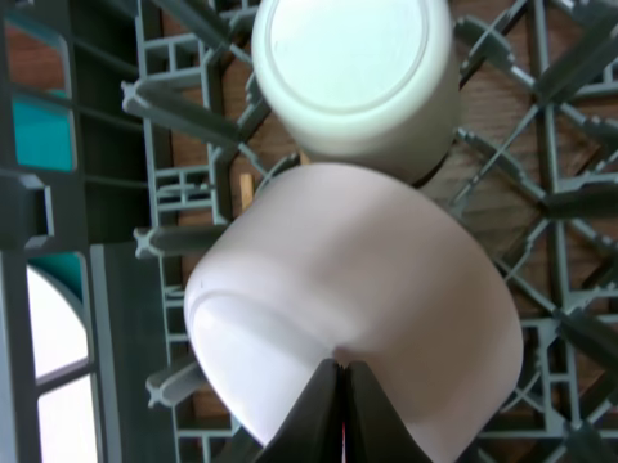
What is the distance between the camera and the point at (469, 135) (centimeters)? 18.5 cm.
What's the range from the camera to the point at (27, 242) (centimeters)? 16.8 cm.
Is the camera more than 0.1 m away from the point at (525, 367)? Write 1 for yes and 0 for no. 1
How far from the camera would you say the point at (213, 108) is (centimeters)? 22.6 cm.
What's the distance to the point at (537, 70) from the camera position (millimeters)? 185 mm.
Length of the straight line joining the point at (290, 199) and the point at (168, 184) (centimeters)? 13.8 cm.
